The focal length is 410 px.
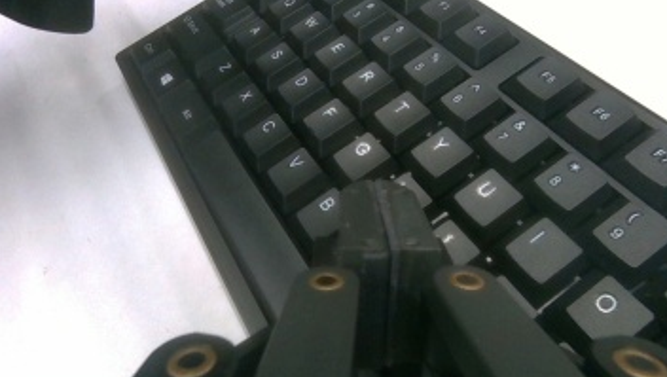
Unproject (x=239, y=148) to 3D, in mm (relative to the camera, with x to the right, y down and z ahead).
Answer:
(-33, -14, 144)

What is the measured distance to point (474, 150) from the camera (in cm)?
12.3

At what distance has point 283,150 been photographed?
0.445 feet

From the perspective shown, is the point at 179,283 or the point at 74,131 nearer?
the point at 179,283

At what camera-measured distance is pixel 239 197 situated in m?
0.13

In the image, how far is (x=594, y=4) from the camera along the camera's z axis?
16.6cm

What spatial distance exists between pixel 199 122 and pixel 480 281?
11.6cm

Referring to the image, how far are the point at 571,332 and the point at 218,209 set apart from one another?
10.1 cm

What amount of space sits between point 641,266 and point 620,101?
0.160 ft

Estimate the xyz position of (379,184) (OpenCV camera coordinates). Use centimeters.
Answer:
(1.1, -0.1, 9.7)

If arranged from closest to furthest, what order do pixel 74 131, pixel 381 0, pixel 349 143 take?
pixel 349 143 < pixel 381 0 < pixel 74 131

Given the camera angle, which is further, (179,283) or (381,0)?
(381,0)

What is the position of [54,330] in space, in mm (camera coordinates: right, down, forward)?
(-95, 48, 140)

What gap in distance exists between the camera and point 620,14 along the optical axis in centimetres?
16.1

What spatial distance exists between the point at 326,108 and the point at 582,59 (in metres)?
0.10

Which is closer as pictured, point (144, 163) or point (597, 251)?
point (597, 251)

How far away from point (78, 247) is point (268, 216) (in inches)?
3.27

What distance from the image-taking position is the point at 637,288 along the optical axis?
3.74 inches

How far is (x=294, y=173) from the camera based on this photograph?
0.420ft

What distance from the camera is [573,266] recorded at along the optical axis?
3.85 inches

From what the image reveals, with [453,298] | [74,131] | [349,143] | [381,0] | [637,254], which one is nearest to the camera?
[453,298]

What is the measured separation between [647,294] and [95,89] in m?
0.23

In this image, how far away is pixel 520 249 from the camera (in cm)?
10.2
